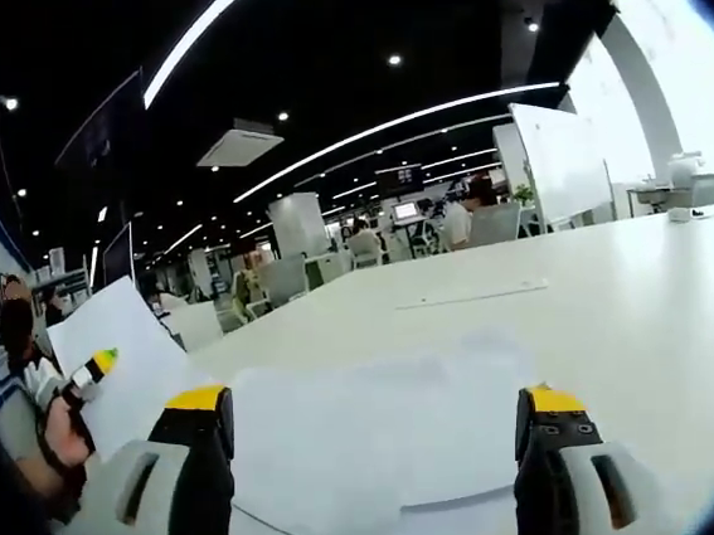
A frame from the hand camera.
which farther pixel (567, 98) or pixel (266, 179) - Pixel (266, 179).
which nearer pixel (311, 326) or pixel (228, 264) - Pixel (311, 326).
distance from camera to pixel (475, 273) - 59 cm.
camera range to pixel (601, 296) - 25 cm.
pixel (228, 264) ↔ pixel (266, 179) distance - 181 cm.
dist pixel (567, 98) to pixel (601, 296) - 505 cm.
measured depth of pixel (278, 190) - 499 cm.
